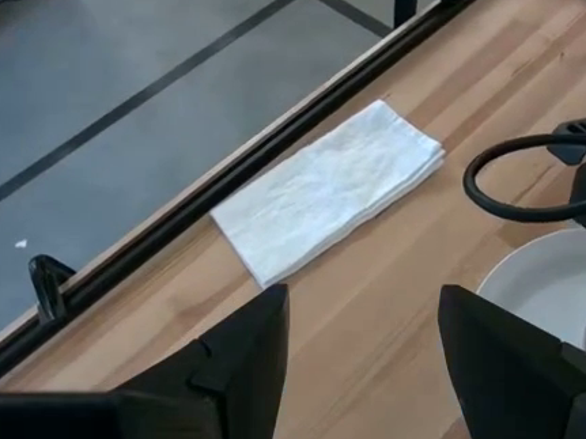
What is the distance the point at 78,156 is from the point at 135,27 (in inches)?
30.49

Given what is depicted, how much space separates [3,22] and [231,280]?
8.627 feet

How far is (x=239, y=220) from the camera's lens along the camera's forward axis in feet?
1.546

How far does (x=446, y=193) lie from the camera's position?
0.451 metres

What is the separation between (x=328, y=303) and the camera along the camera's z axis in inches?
16.41

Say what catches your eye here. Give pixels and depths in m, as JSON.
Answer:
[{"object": "folded white napkin", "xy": [331, 186], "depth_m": 0.471}]

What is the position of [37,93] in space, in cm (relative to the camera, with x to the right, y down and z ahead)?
(-112.9, -56.1, 207.0)

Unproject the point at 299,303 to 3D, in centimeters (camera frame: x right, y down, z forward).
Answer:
(0.7, 8.1, 42.3)

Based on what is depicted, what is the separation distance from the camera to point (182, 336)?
429 mm

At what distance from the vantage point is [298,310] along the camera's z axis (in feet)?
1.375

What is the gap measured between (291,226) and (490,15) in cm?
40.4

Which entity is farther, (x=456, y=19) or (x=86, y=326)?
(x=456, y=19)

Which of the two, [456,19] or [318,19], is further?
[318,19]

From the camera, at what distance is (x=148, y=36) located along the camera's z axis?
84.38 inches

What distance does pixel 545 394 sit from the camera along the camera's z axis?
6.1 centimetres

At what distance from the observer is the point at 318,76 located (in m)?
1.772

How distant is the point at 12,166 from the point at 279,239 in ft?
5.908

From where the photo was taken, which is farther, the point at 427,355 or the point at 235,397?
the point at 427,355
